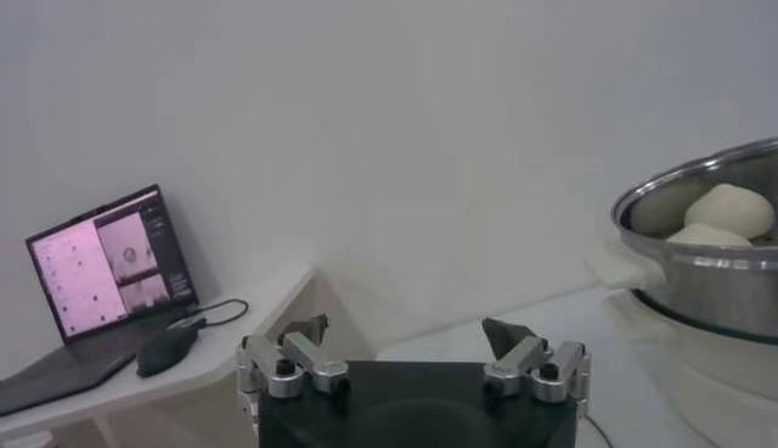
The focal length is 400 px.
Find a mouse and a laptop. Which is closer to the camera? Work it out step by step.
Mouse: at (165, 348), depth ≈ 52.3 cm
Laptop: at (110, 263), depth ≈ 79.3 cm
Comparison: 52.3 < 79.3
Closer: mouse
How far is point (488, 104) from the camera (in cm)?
66.7
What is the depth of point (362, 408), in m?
0.142
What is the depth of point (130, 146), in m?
0.774
